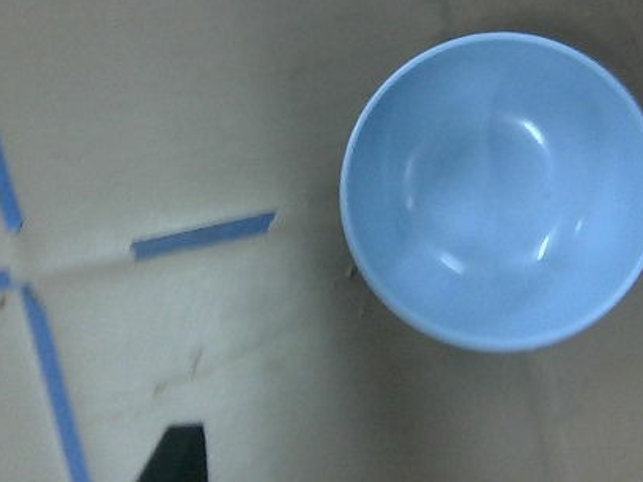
Is the blue bowl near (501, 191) less than 320 mm from where the fingers end? (yes/no)
Answer:
yes
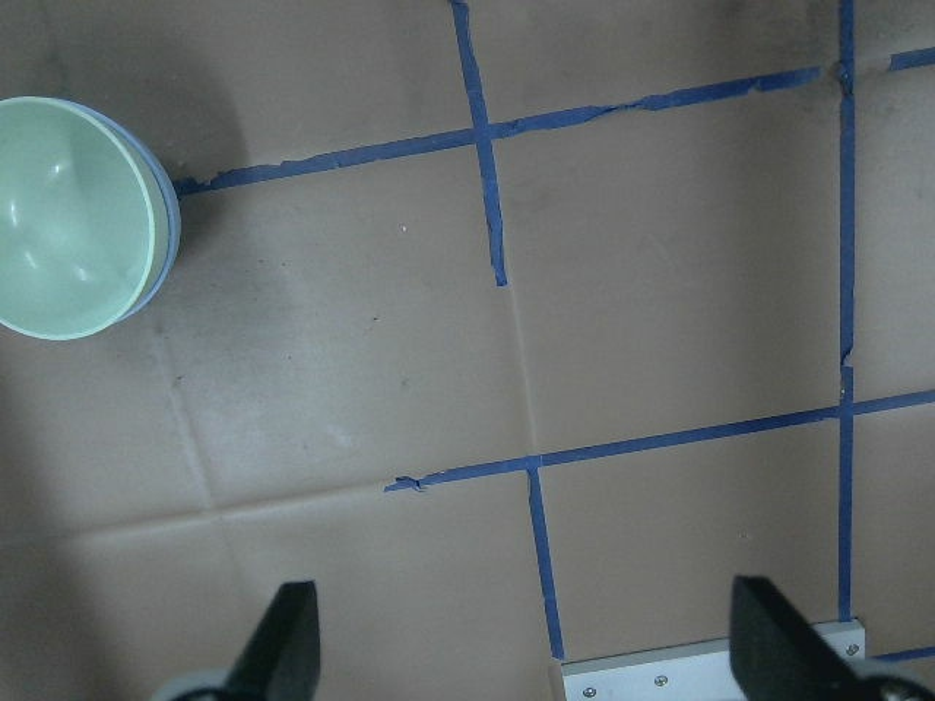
Is the green bowl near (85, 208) less than 600 mm from where the fingers end? (yes/no)
Answer:
yes
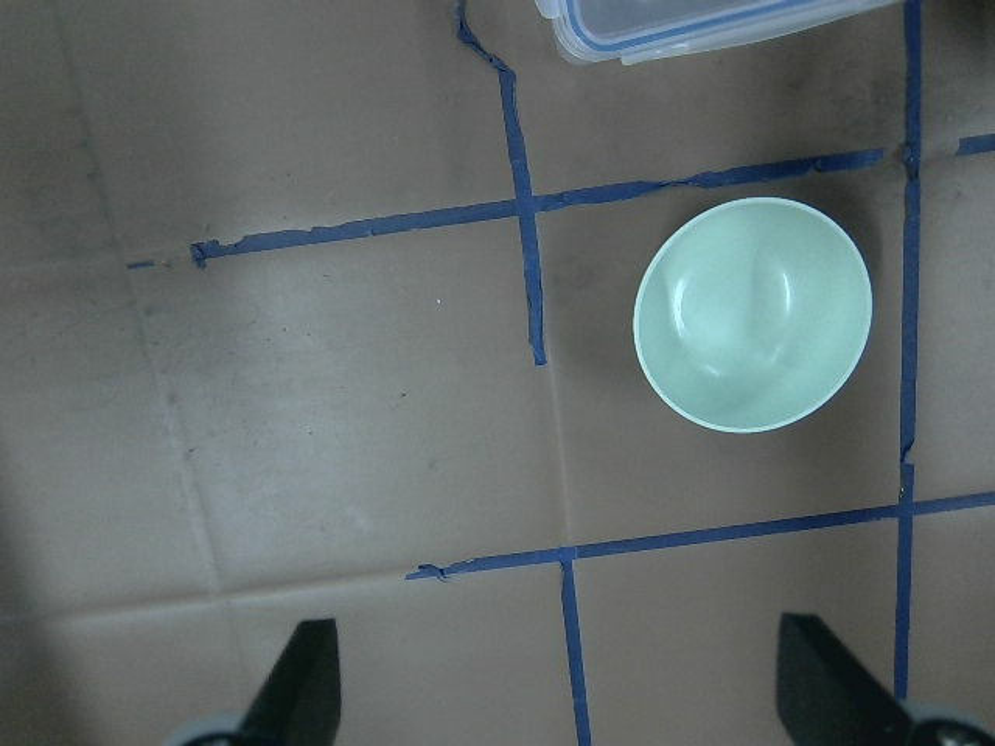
Is the green bowl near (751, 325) less than 190 mm from where the fingers end? (yes/no)
Answer:
no
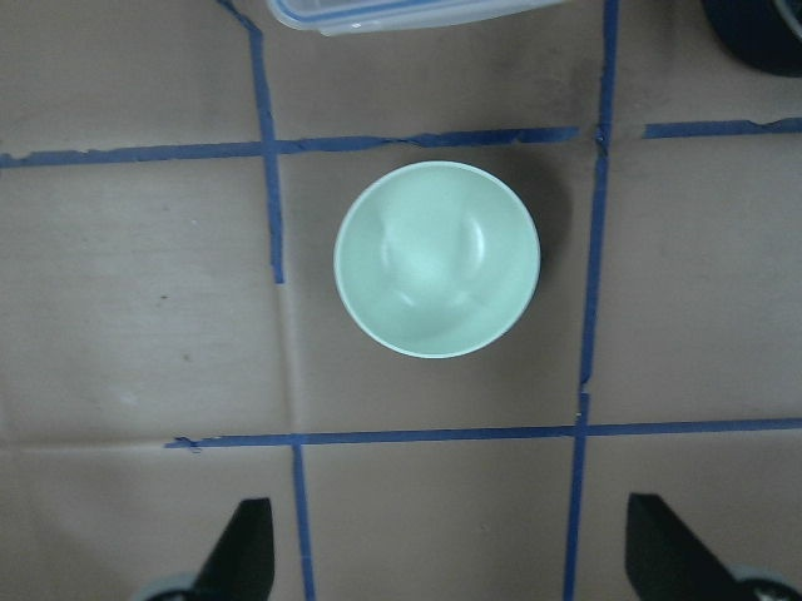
Is the green bowl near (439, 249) less than 100 mm from where the fingers end? (yes/no)
Answer:
no
